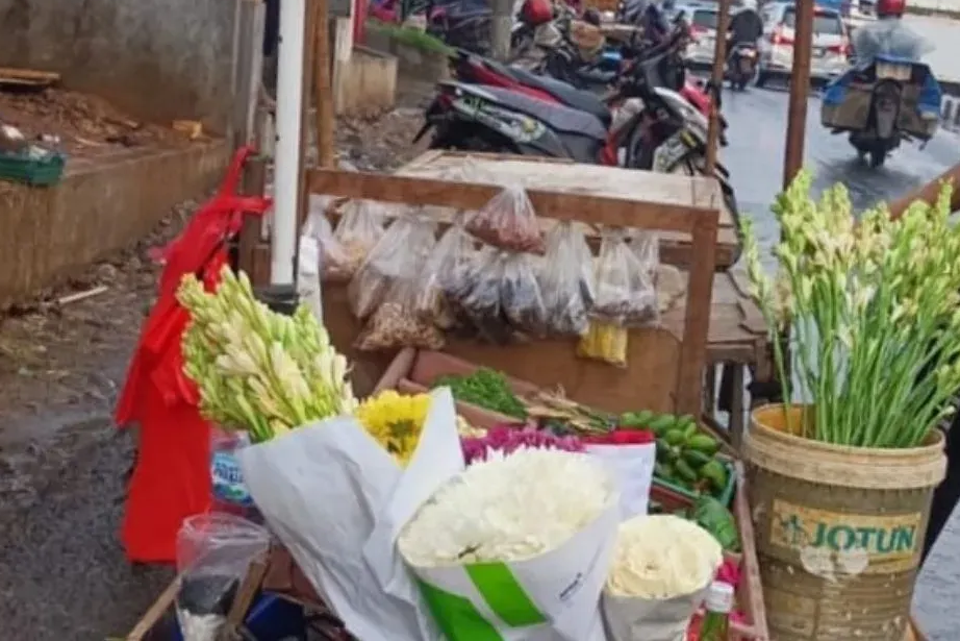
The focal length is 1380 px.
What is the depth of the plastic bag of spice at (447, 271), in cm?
335.5
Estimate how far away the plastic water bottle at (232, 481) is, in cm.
278.3
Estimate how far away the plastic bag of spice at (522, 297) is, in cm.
331.1
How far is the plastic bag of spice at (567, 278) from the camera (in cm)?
334.6
